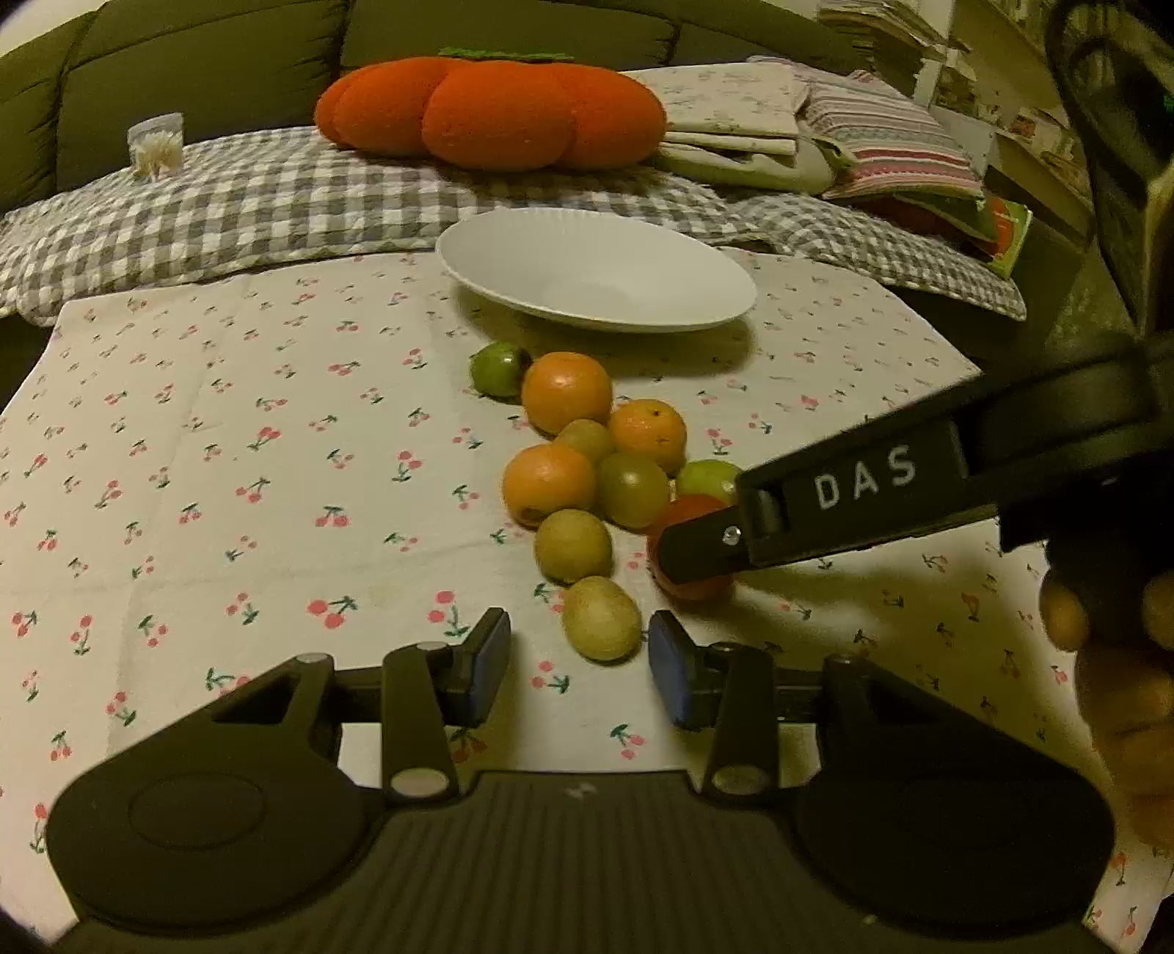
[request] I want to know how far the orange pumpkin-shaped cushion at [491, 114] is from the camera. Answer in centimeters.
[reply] 35.3 centimeters
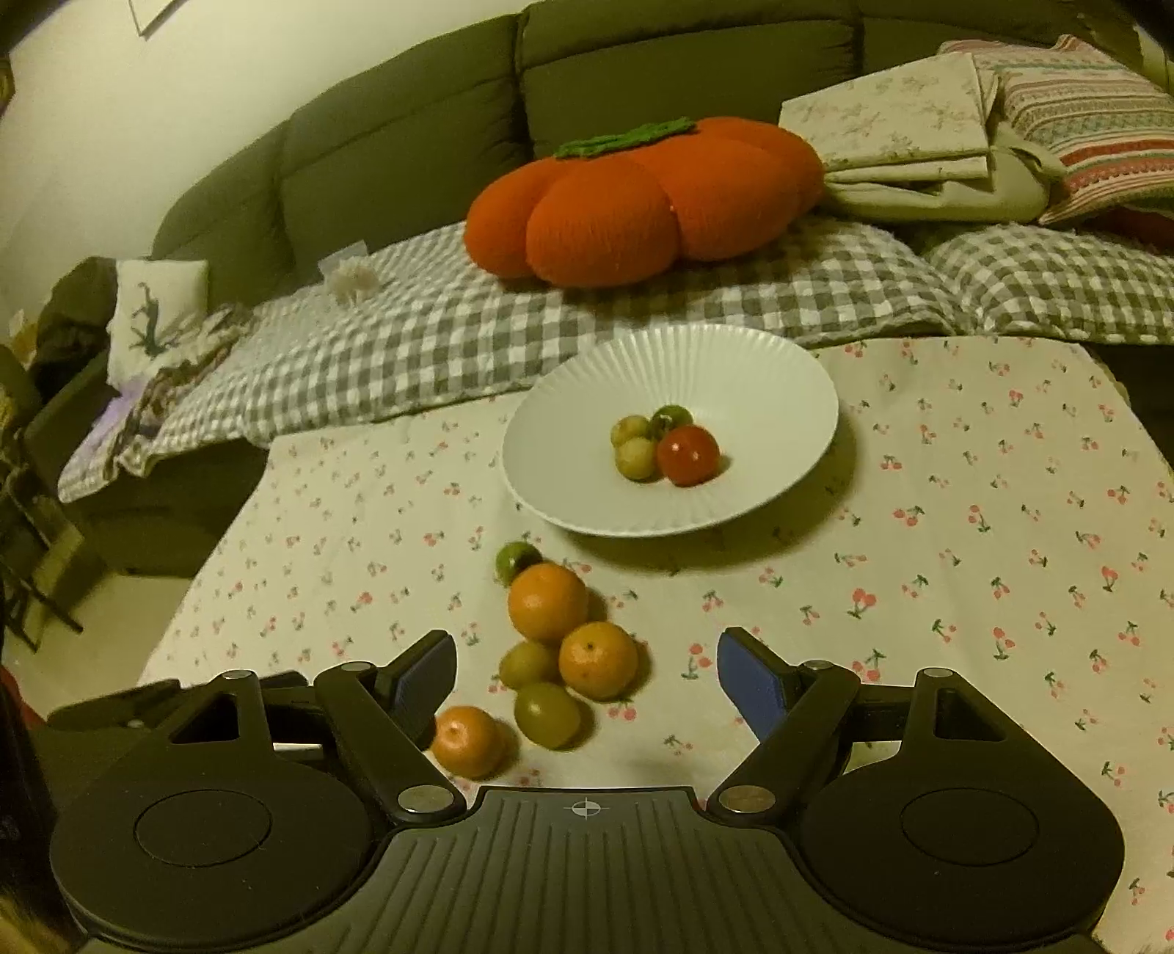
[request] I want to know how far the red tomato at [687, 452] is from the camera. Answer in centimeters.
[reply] 30.8 centimeters
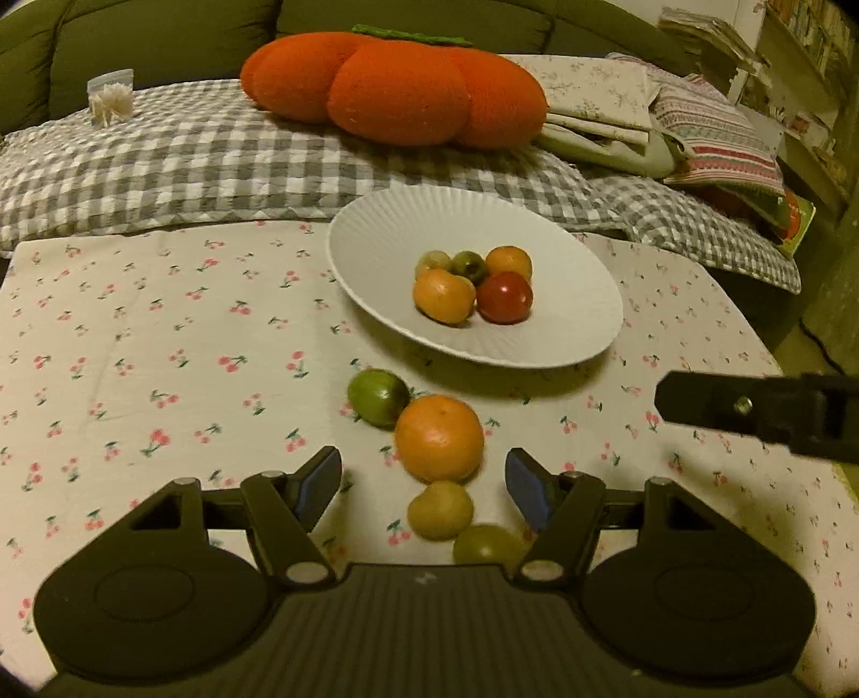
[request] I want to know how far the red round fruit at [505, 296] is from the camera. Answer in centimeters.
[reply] 25.1 centimeters
